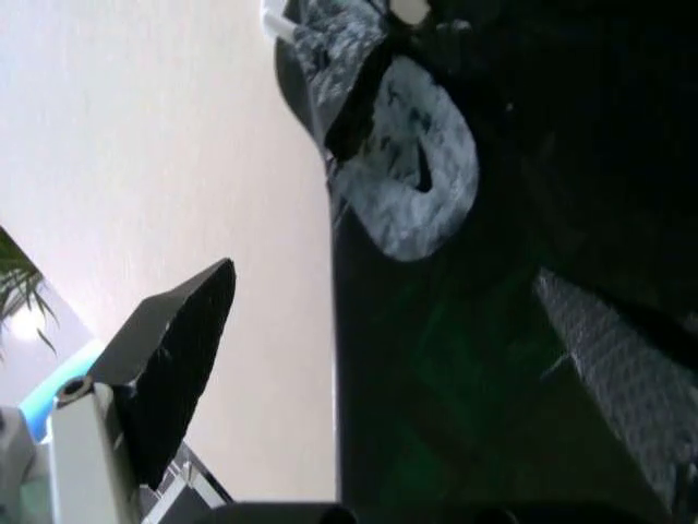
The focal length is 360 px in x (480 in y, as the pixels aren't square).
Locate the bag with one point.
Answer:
[470,361]

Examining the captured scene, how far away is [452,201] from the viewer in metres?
0.14

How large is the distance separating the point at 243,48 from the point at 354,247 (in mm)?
135

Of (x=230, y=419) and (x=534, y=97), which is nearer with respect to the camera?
(x=534, y=97)

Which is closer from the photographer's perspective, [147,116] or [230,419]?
[147,116]

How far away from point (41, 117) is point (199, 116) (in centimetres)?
27.4

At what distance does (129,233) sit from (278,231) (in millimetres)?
244

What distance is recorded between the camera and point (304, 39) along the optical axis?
0.16 m

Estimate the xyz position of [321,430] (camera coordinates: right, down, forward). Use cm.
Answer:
(-2.5, 13.1, 36.8)

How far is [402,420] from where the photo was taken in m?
0.19

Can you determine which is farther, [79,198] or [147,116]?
[79,198]

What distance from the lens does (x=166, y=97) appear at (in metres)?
0.29

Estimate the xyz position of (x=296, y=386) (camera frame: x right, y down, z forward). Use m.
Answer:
(-0.050, 0.094, 0.359)

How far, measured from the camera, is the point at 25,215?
1.854 feet

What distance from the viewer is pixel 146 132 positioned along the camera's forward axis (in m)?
0.32

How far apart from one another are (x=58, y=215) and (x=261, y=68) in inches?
17.79

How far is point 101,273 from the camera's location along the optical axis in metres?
0.51

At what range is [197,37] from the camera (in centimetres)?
24.6
